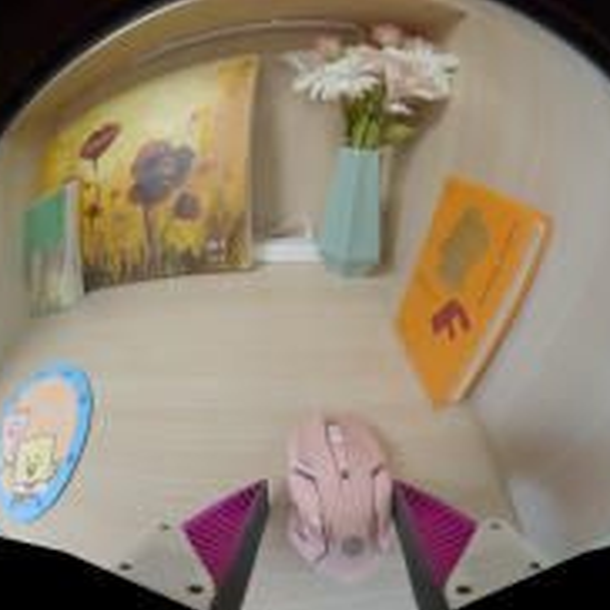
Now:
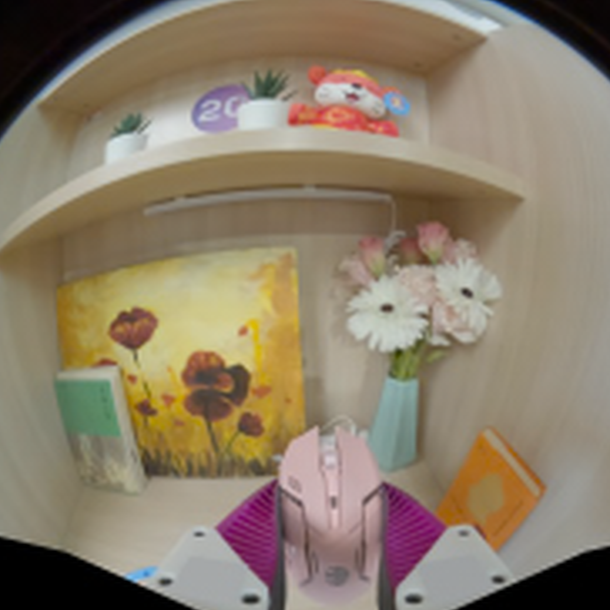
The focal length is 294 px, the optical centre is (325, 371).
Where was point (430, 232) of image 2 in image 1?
[384, 28]
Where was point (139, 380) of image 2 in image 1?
[93, 185]
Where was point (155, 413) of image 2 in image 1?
[101, 213]
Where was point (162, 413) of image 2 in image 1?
[107, 211]
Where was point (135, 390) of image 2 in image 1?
[89, 195]
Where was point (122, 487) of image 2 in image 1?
[58, 303]
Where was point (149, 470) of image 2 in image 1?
[87, 283]
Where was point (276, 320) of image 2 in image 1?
[228, 104]
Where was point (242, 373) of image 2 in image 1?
[187, 153]
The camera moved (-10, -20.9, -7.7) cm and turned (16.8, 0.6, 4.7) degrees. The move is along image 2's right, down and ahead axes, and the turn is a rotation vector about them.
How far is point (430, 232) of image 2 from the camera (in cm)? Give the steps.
Same point in image 1: (384, 28)
Lens distortion: too large to triangulate
Estimated depth ~ 33.8 cm
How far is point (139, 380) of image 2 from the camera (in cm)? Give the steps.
Same point in image 1: (93, 185)
Lens distortion: too large to triangulate
Estimated depth ~ 43.7 cm
